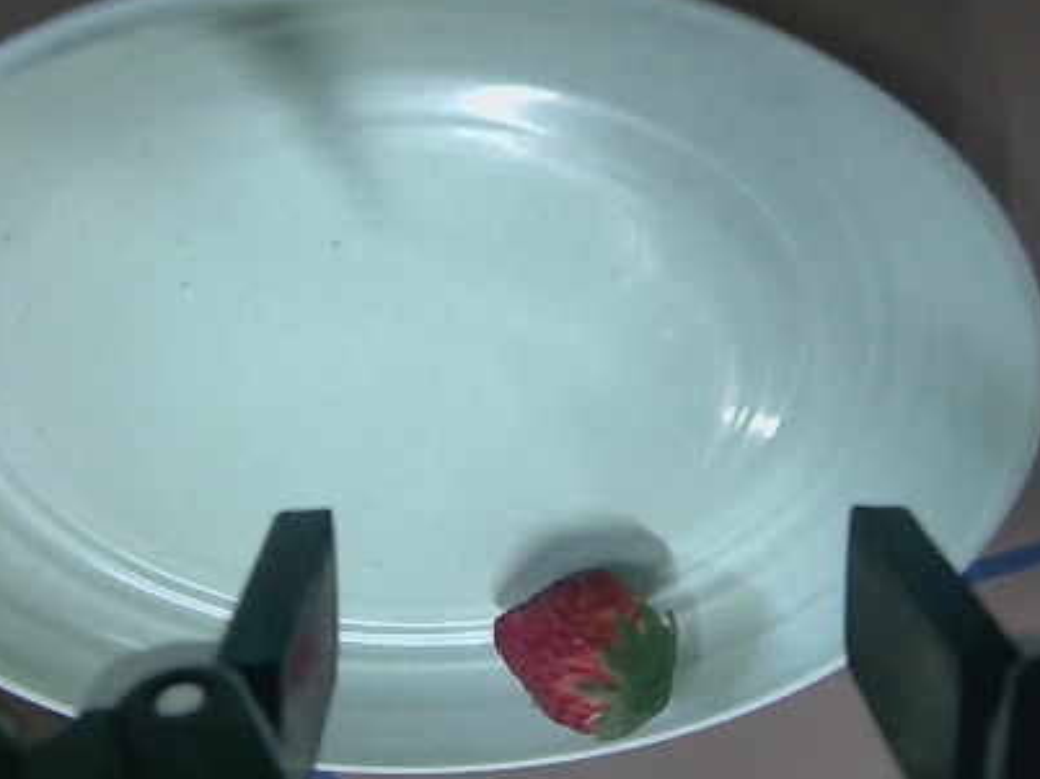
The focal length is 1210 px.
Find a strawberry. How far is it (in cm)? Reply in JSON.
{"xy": [593, 650], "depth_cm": 23.1}
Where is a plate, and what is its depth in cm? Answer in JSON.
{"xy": [518, 262], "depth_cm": 18.6}
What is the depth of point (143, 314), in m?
0.19
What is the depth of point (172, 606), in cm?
24.0
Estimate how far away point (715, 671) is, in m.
0.25
